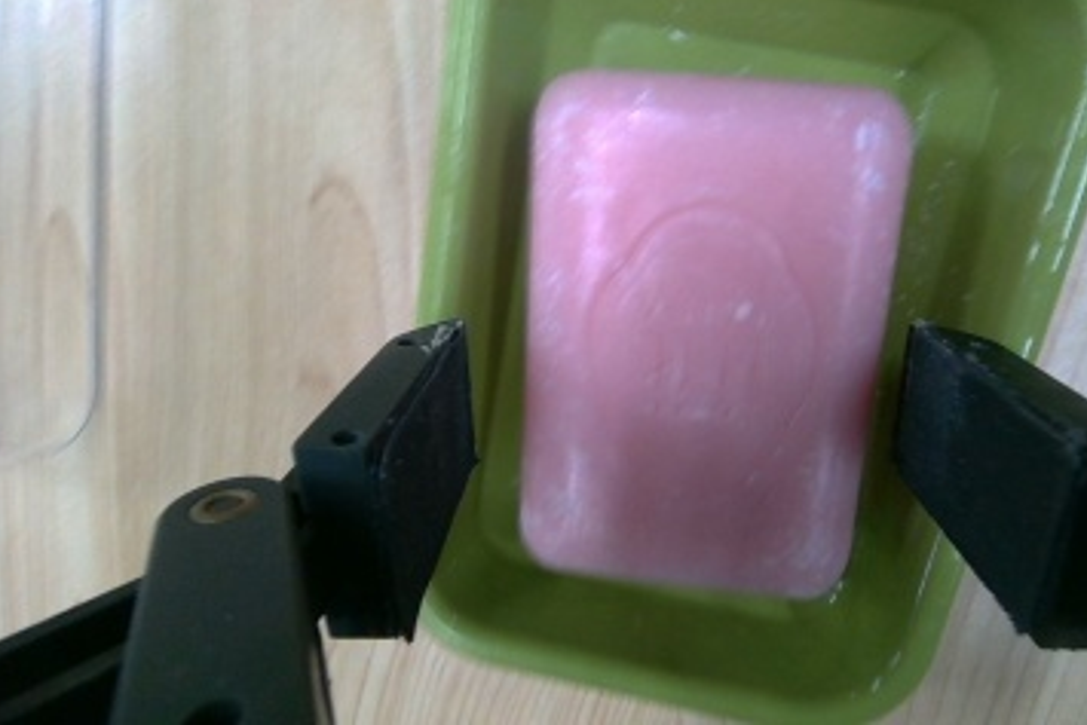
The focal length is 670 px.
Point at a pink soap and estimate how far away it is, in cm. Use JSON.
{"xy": [714, 325], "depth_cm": 9.3}
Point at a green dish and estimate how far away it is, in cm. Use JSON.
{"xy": [1070, 130], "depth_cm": 8.8}
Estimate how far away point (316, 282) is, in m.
0.144
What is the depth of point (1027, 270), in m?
0.093
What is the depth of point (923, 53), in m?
0.108
